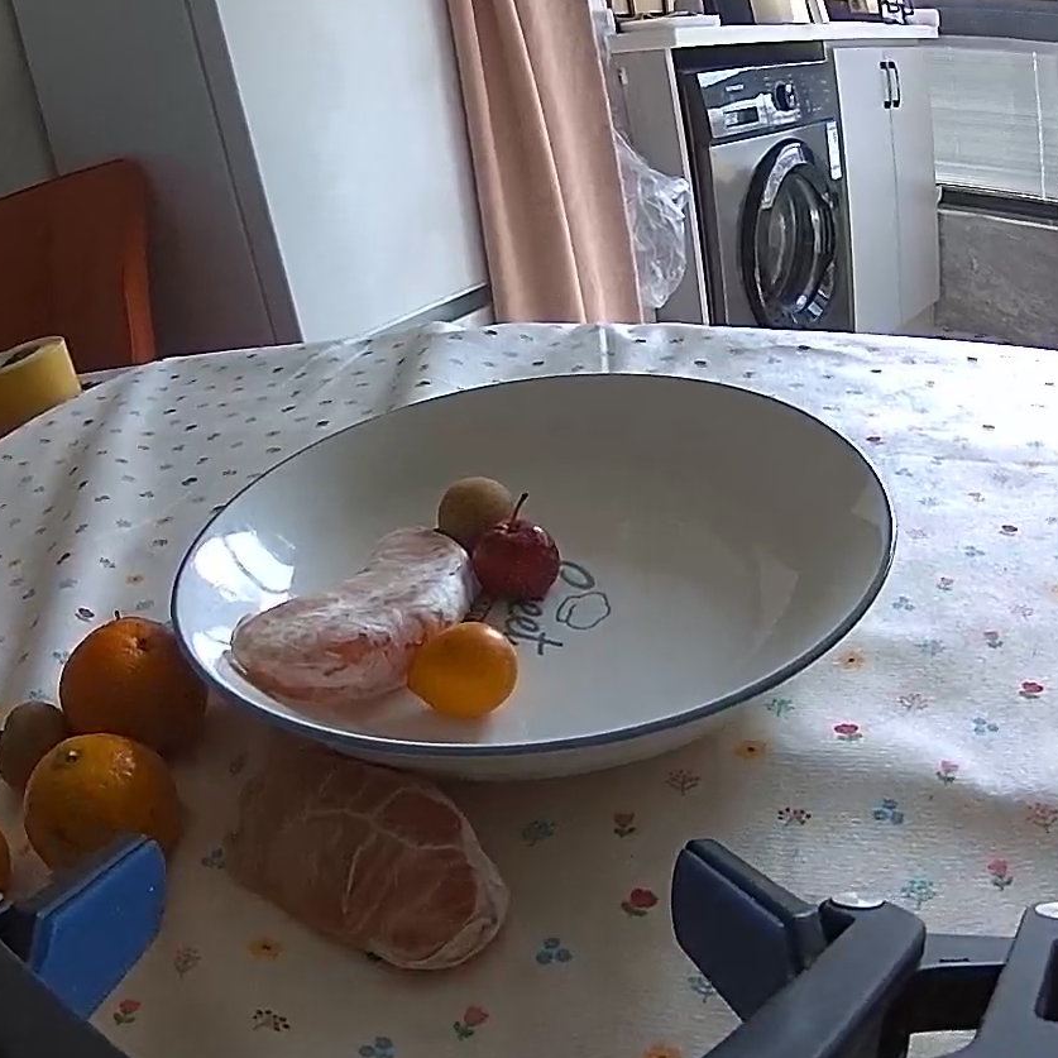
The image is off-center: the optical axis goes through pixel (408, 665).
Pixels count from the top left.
Tell me the coordinates of the kiwi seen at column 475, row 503 in the camera's frame of reference, where the axes are x right, y up, z backward, in mm.
Answer: (19, 38, -301)
